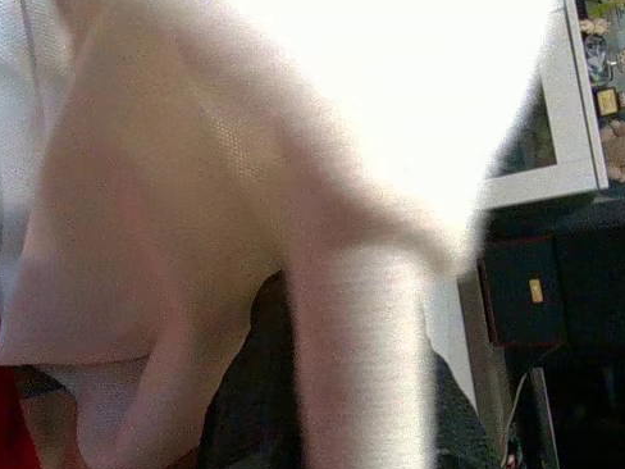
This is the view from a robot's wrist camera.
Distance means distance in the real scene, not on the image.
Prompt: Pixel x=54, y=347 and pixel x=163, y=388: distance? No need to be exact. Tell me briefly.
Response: Approximately 33 mm.

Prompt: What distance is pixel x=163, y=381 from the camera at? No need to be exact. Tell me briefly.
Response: Looks like 89 mm.

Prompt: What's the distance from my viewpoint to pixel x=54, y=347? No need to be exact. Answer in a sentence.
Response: I'd say 106 mm.

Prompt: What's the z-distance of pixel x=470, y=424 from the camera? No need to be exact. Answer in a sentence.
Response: The depth is 73 mm.

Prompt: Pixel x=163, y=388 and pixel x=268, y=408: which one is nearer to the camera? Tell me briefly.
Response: Pixel x=268, y=408, by the look of it.

